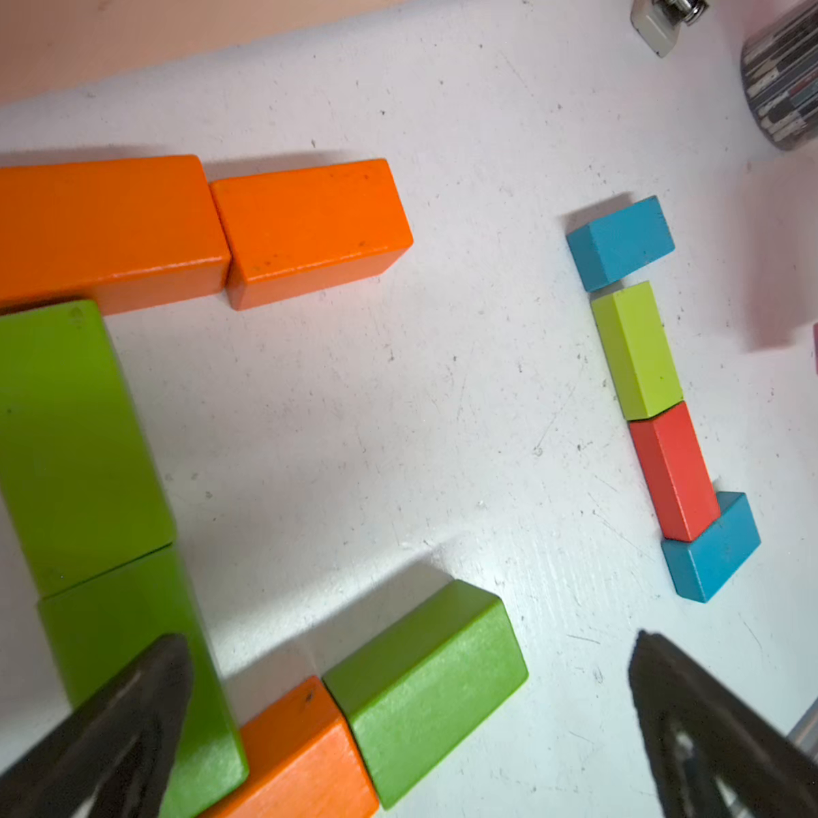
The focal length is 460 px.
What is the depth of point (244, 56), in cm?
16.1
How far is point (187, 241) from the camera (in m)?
0.121
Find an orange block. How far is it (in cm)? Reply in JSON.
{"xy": [105, 231], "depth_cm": 11.3}
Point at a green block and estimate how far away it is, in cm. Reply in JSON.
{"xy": [424, 683], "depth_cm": 13.8}
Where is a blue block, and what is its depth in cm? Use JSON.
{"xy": [705, 560], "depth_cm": 22.7}
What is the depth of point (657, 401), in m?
0.223
